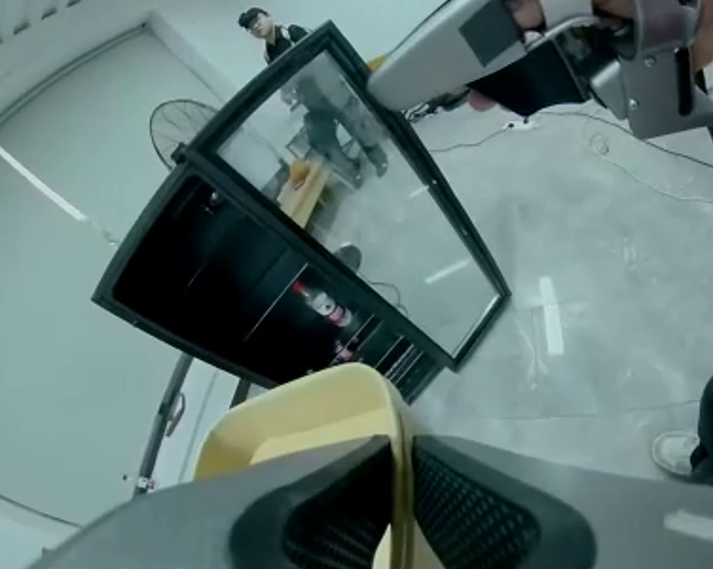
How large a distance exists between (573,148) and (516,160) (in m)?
0.321

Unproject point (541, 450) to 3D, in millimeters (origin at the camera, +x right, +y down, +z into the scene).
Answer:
(535, 492, 659)

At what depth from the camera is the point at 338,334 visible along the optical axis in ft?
3.203

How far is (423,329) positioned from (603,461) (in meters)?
0.671

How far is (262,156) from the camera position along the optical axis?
1.751 ft

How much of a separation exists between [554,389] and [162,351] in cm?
225.4

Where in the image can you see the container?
(294, 418)

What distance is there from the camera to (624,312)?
68.2 cm

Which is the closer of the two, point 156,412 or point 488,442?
point 488,442

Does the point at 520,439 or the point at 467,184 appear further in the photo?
the point at 467,184

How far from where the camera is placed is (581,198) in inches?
39.67

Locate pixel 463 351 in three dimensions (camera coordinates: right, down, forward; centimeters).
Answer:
(39.1, 24.8, 98.3)

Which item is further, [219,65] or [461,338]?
[219,65]

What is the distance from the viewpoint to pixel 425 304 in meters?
0.865

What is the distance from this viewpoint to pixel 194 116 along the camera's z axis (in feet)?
4.411

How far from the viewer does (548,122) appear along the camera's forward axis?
1399 mm

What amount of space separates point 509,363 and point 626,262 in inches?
22.33

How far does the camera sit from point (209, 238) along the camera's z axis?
0.618 metres
